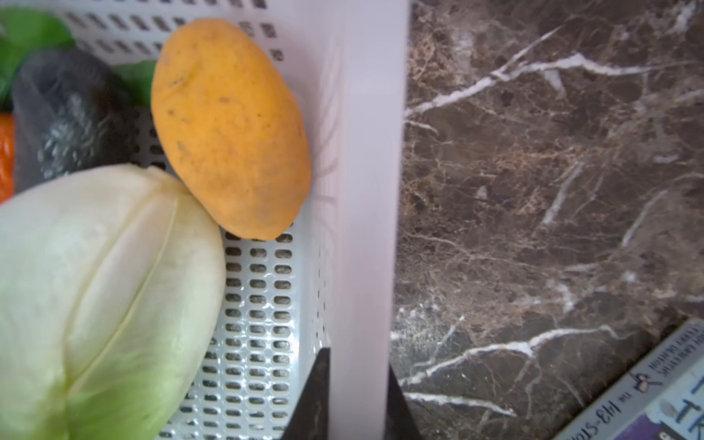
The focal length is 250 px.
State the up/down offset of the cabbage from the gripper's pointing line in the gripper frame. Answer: 0.040m up.
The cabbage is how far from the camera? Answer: 0.081m.
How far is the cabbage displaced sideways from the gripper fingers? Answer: 0.076m to the left.
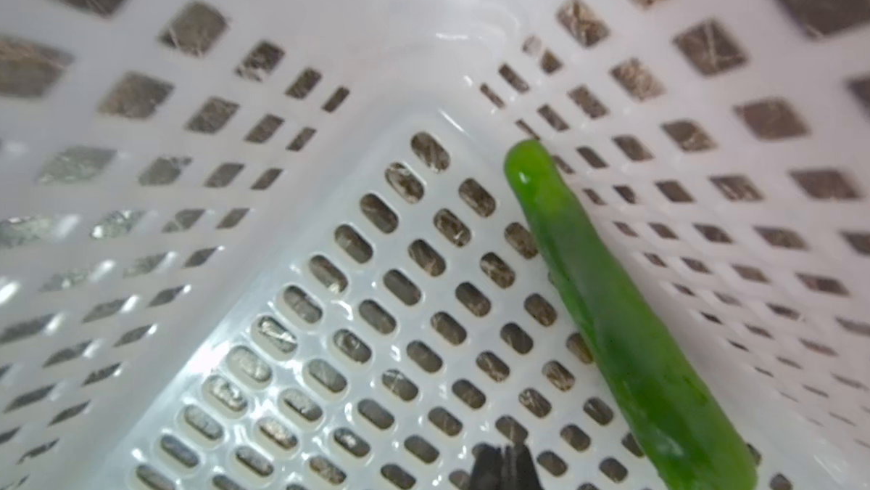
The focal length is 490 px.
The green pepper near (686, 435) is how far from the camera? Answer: 0.121m.
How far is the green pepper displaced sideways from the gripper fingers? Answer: 0.047m to the right.
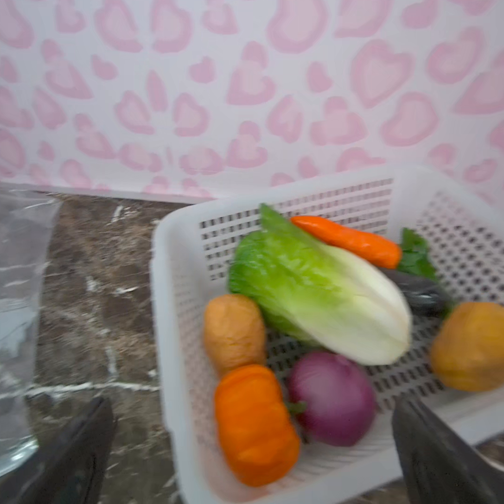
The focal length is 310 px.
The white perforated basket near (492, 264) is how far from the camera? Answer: 0.329m.
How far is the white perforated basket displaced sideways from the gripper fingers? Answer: 0.258m to the right.
